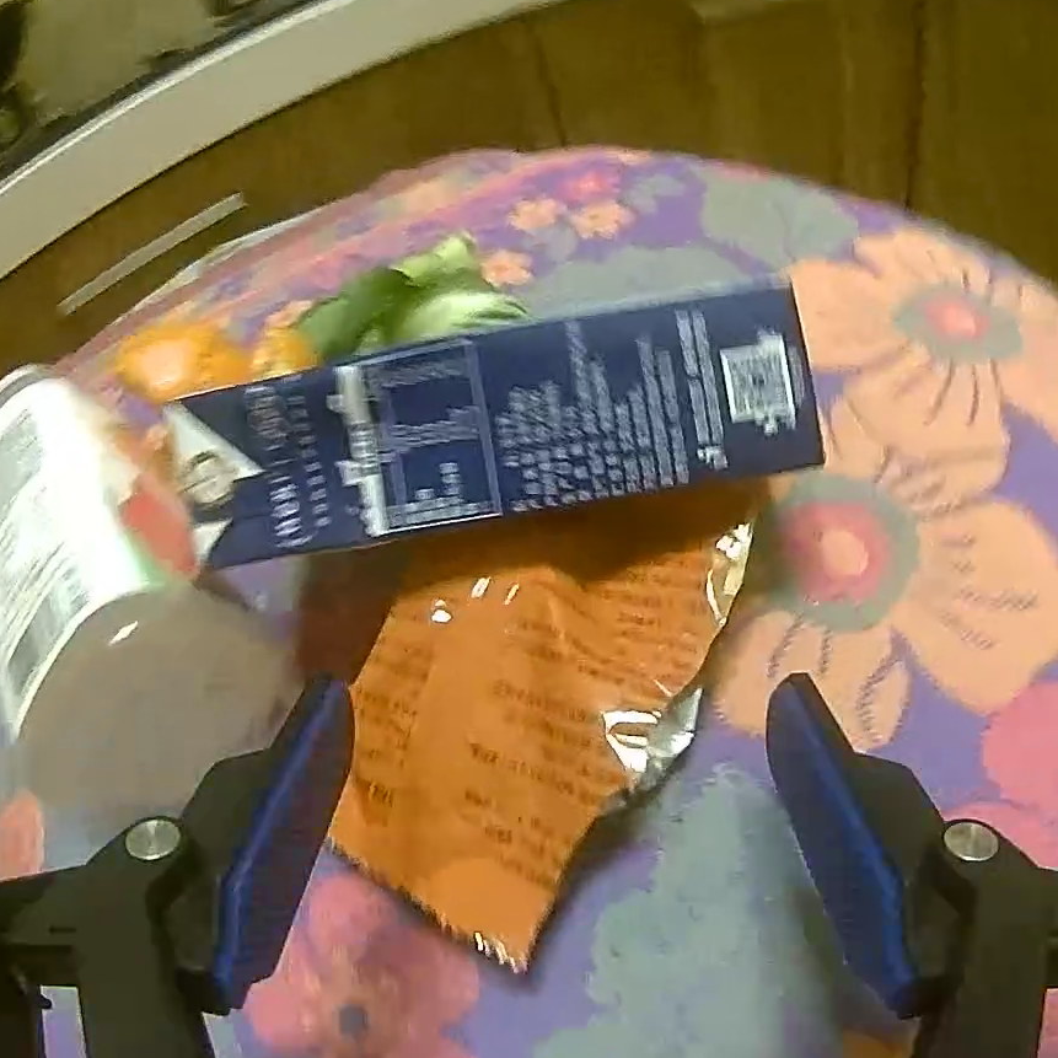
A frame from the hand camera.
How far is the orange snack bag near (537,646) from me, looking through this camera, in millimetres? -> It's 143 mm away.
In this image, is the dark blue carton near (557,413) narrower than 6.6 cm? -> yes
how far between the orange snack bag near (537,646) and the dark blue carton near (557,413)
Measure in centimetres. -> Close to 4.5 cm.
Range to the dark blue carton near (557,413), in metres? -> It's 0.143 m away.
